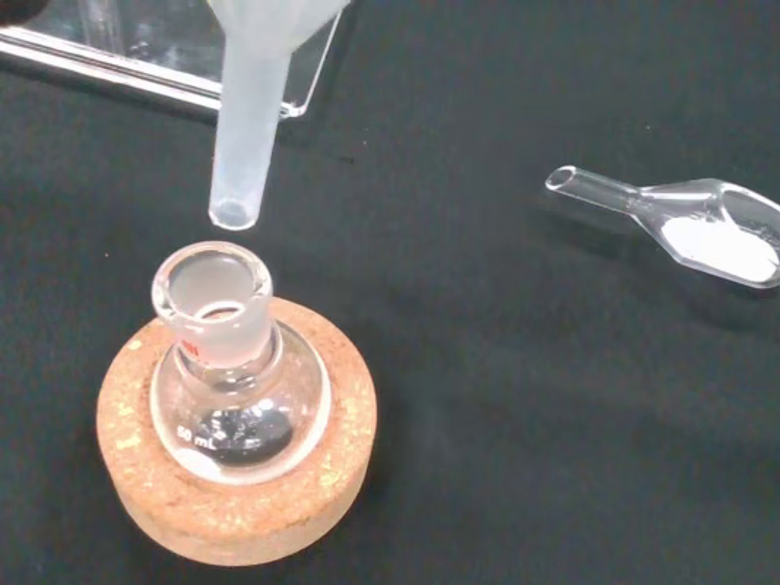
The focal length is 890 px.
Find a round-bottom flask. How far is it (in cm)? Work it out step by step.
Location: (241, 388)
Opposite edges: (159, 363), (322, 363)
Apparent size = 322 - 159 = 163 px
True size ~ 5.3 cm
Depth = focal length * true size / apparent size = 890 * 5.3 / 163 = 28.9 cm
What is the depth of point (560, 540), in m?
0.346
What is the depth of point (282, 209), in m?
0.399
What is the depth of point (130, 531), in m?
0.320
